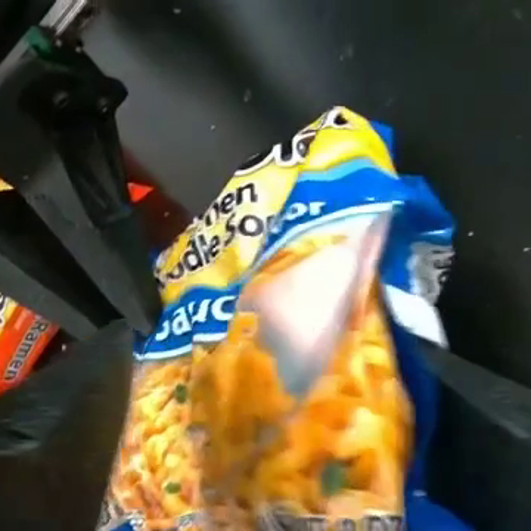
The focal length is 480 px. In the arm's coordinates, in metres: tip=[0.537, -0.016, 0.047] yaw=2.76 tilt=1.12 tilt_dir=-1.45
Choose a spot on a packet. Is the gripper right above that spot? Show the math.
Packet: at (269, 441)
Going straight down, the gripper lands at: (335, 375)
Gap right in the picture ≈ 0.011 m (measured parallel to the ground, though from here the point appears left of the landing spot)
Gap up in the picture ≈ -0.025 m
Picture right, in the arm's axes = (cos(yaw), sin(yaw)) = (cos(2.76), sin(2.76)) = (-0.928, 0.372)
Picture up, in the arm's axes = (-sin(yaw), cos(yaw)) = (-0.372, -0.928)
Move = gap right × picture right + gap up × picture up = 0.011 × (-0.928, 0.372) + (-0.025) × (-0.372, -0.928) = (-0.001, 0.027) m
Goal = tip + move = (0.537, -0.016) + (-0.001, 0.027) = (0.536, 0.011) m
Distance to move = √((-0.001)² + 0.027²) = 0.027 m
Lined up (within 0.02 m)? 0.027 ≥ 0.02, so no
